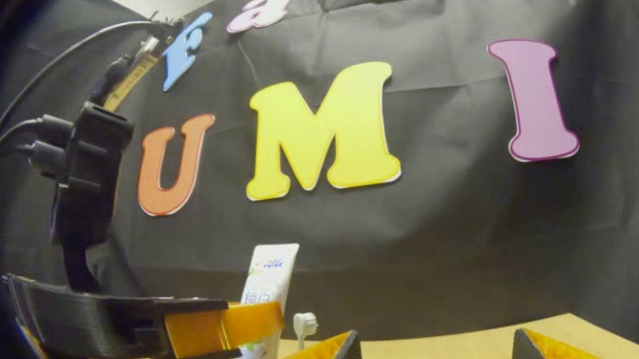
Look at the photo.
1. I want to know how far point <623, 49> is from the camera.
Around 0.378 metres
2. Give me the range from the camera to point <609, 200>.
Around 0.389 metres
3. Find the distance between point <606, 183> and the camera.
Around 0.396 metres
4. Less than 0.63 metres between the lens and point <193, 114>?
No
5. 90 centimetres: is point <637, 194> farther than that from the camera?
No
